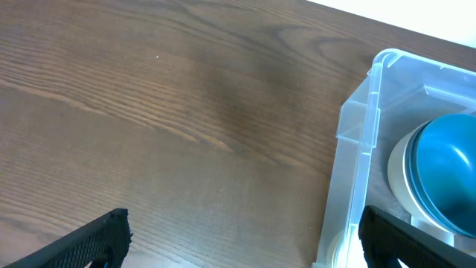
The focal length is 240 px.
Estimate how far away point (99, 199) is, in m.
0.36
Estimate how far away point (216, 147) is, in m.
0.40
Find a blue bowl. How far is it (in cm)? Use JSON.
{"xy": [442, 160], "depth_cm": 38.0}
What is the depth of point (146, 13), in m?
0.46
